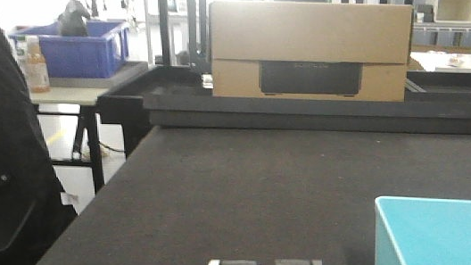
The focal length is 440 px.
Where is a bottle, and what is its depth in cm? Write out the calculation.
Pixel: (36, 67)
Endpoints: (30, 35), (40, 92)
Apparent size = sqrt((40 - 30)^2 + (92 - 35)^2) = 58 px
Physical size ≈ 17.5 cm
Depth = focal length * physical size / apparent size = 440 * 17.5 / 58 = 132.8 cm
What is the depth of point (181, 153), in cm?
87.3
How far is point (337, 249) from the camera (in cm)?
56.4
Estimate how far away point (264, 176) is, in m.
0.78
